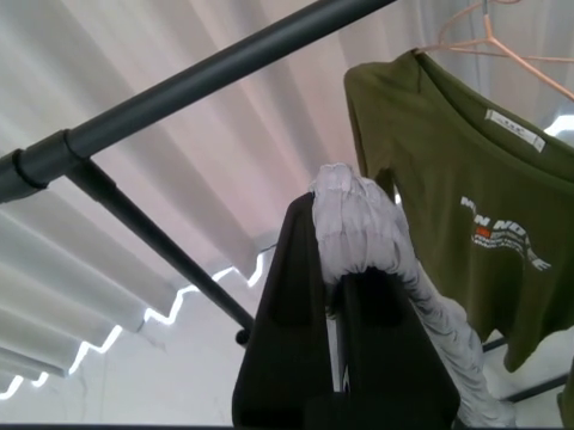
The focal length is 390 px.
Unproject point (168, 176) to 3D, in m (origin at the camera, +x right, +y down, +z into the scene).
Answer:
(-0.362, -0.119, 1.179)

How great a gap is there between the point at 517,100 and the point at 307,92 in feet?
2.51

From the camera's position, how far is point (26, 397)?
5.332 ft

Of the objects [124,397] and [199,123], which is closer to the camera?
[199,123]

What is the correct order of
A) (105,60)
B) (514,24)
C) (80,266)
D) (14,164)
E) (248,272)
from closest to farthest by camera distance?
(14,164), (105,60), (514,24), (80,266), (248,272)

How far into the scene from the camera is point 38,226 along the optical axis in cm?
116.0

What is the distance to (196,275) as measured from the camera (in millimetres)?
466

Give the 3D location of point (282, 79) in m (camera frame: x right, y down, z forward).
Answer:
(-0.011, -0.377, 1.074)

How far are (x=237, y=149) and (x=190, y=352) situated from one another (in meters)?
0.81

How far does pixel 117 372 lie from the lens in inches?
60.59

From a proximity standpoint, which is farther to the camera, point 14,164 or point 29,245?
point 29,245

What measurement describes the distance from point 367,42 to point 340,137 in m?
0.31

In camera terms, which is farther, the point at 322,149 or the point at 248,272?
the point at 248,272

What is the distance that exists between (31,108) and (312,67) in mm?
717

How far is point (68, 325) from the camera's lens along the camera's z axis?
58.64 inches

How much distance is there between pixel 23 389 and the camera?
1654 millimetres

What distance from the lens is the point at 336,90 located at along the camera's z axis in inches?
44.59

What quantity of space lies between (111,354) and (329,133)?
4.149ft

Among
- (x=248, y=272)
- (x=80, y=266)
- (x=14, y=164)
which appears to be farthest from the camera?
(x=248, y=272)

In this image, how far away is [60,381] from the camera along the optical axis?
161.2 centimetres

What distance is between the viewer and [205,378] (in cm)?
138.6

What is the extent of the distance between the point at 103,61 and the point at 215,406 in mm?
1110

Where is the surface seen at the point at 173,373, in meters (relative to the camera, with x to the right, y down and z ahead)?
(-0.424, 0.596, 1.447)
